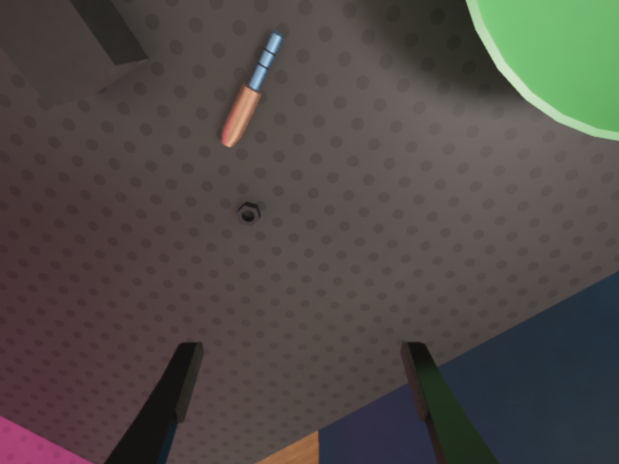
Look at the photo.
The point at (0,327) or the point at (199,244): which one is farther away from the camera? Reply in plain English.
The point at (0,327) is farther.

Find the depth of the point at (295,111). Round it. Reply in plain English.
The point at (295,111) sits about 8 inches away.

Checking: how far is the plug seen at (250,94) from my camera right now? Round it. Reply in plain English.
About 8 inches.

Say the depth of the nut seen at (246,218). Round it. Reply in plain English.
Roughly 9 inches from the viewpoint.

